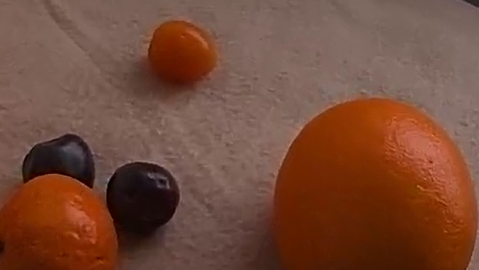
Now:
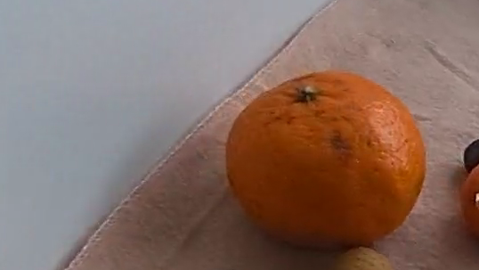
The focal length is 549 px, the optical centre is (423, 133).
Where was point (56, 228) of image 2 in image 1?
out of view
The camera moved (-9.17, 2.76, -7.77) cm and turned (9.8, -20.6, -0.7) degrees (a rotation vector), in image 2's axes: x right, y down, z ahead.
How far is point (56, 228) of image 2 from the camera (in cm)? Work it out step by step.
In image 1: out of view, so can't triangulate
Estimated depth ≈ 15.1 cm
